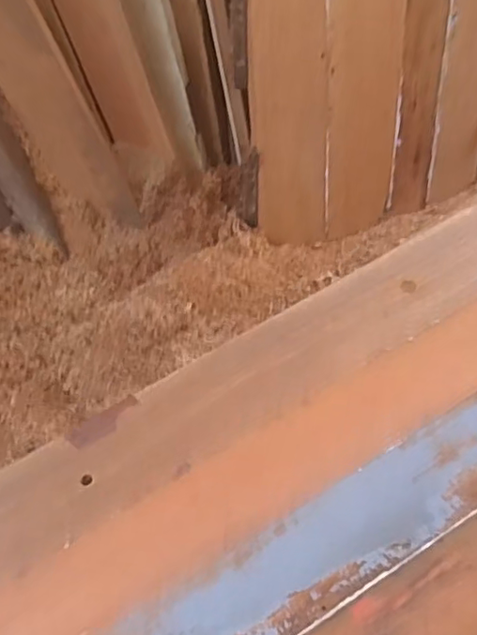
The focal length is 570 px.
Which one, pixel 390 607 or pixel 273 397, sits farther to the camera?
pixel 273 397

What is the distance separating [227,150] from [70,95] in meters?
0.407

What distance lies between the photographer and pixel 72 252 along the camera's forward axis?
4.167 ft

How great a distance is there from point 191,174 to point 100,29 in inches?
12.61

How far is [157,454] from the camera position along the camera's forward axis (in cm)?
73.6

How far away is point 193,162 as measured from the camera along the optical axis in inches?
53.71

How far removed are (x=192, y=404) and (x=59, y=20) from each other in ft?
2.530

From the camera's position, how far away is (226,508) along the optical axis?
0.683 metres

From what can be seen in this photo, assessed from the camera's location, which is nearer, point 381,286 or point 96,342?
point 381,286

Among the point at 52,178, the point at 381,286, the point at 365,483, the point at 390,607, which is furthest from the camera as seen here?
the point at 52,178

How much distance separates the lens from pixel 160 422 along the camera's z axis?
76.4 centimetres

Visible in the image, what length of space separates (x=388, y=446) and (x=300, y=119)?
0.770m

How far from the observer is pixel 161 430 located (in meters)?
0.758

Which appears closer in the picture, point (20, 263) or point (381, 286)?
point (381, 286)

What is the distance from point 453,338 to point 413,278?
119 millimetres

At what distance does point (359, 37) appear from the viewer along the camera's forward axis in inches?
47.79

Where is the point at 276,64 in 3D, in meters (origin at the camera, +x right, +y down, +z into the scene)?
(0.077, -0.462, 1.169)

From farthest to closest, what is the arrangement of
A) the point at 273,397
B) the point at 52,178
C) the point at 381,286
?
1. the point at 52,178
2. the point at 381,286
3. the point at 273,397

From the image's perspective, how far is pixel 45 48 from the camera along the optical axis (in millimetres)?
1062

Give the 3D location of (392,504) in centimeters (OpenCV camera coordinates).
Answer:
(18.8, 22.9, 66.1)

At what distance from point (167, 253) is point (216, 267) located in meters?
0.129

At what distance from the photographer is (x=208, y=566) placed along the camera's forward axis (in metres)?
0.645

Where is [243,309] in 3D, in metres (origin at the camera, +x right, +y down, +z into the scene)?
(0.014, -0.009, 1.199)
